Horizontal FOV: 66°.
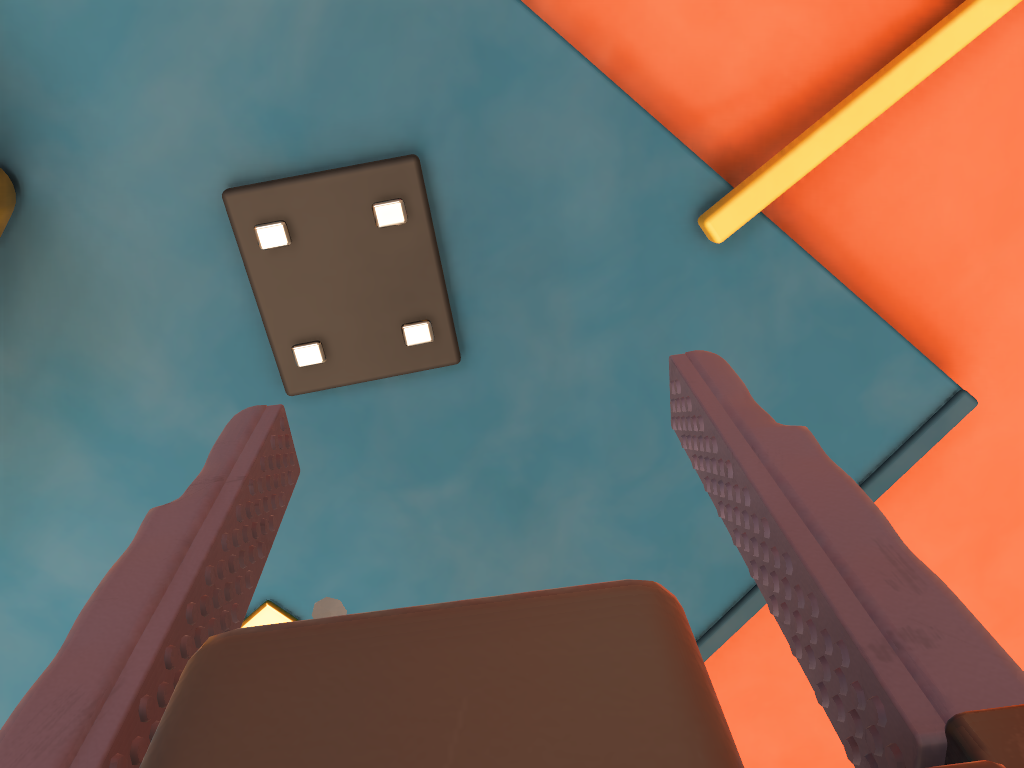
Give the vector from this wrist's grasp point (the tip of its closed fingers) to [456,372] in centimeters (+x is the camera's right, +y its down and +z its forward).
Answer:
(-1.3, -1.0, 10.4)

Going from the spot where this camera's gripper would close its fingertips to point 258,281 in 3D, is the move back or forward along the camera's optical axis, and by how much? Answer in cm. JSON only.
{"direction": "forward", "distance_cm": 7.6}

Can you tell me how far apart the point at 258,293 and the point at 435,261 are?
0.056 m

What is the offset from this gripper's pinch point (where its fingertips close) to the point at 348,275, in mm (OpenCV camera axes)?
(-45, -41, 79)

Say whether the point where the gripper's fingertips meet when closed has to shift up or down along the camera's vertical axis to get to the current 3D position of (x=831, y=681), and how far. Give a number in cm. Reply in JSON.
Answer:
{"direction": "down", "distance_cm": 2.9}

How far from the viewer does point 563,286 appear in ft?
0.862

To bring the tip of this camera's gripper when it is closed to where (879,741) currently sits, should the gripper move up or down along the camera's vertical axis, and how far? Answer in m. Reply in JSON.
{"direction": "down", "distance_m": 0.031}

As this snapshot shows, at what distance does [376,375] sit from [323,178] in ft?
0.217

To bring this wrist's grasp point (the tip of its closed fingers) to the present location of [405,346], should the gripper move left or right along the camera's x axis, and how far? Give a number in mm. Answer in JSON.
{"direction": "left", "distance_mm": 29}

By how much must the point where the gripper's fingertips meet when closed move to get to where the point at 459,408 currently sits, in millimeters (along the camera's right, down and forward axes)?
(-12, 2, 110)

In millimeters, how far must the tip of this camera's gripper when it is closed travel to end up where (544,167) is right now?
108

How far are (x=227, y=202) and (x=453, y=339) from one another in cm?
8.1

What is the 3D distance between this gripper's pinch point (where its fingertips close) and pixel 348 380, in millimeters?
106

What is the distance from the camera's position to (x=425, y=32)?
22.5 centimetres

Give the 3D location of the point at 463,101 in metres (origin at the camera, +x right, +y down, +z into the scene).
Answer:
(-0.014, -0.084, 0.234)

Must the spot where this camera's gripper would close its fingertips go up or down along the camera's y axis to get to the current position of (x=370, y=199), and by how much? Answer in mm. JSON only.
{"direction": "up", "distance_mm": 62}

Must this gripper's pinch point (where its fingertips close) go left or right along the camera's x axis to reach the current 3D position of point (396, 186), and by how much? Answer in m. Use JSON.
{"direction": "left", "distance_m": 0.028}

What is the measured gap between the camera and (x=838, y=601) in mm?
92

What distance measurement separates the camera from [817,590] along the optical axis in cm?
9.5

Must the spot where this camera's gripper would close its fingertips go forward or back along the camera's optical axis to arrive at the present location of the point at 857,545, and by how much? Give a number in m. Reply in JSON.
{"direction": "back", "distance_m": 0.069}
